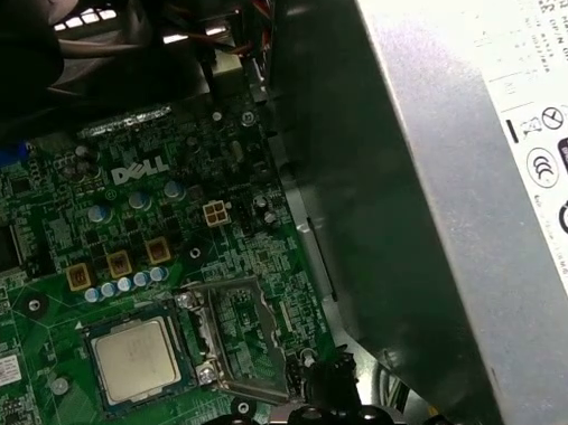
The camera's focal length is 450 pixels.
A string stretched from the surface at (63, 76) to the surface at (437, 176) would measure 0.134 m.
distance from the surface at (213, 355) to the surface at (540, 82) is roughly 0.176 m
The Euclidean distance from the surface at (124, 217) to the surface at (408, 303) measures 0.150 m.
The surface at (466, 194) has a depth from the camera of 0.080 m.
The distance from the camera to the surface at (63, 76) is 0.154 m.
